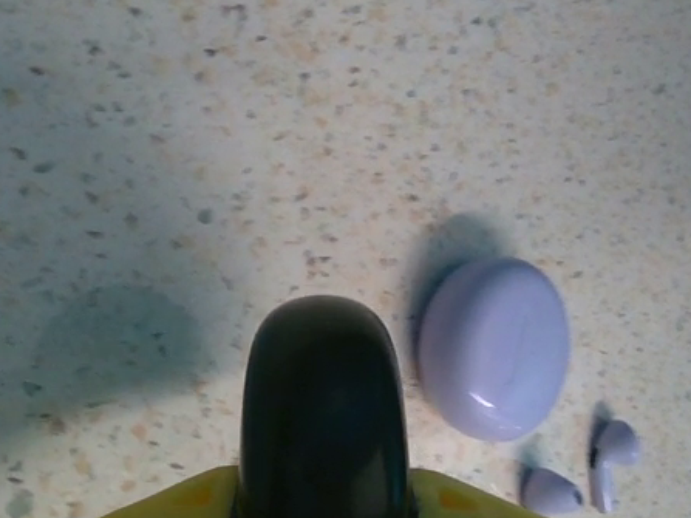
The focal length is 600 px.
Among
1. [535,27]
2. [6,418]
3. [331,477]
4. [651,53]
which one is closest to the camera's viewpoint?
[331,477]

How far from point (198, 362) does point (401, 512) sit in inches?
2.61

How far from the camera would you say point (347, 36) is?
146mm

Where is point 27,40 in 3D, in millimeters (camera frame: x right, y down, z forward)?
(-55, -38, 102)

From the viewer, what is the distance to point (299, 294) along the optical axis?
0.137m

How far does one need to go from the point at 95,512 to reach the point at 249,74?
9.3 centimetres

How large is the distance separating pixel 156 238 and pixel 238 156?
2.5 cm

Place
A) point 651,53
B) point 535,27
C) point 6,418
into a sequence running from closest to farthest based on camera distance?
1. point 6,418
2. point 535,27
3. point 651,53

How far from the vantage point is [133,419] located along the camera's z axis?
113mm

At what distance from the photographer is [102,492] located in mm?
109

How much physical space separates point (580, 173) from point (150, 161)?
0.493 feet

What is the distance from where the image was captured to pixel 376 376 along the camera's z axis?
0.230ft

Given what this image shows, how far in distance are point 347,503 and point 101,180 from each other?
0.251 feet

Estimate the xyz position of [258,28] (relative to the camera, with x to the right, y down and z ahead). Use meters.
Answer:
(-0.019, -0.050, 0.131)

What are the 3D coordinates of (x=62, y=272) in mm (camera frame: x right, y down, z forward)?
(-51, 3, 105)

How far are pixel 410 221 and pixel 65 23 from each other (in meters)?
0.091

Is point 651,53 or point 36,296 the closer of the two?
point 36,296

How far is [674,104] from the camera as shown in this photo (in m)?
0.253

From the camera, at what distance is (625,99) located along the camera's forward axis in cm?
22.8

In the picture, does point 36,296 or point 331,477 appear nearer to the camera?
point 331,477

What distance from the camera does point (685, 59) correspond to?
0.848 feet

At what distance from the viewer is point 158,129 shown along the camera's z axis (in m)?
0.117

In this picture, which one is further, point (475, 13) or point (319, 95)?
point (475, 13)
